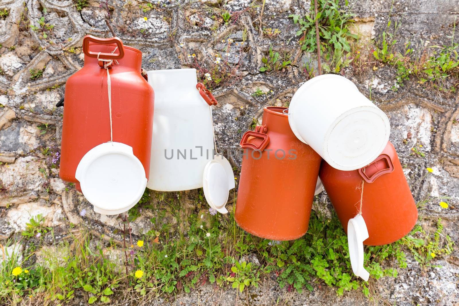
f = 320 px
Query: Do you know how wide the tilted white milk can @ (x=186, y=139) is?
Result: 8.2 inches
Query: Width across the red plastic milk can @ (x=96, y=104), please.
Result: 10.1 inches
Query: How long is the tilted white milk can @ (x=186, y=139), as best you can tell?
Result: 18.7 inches
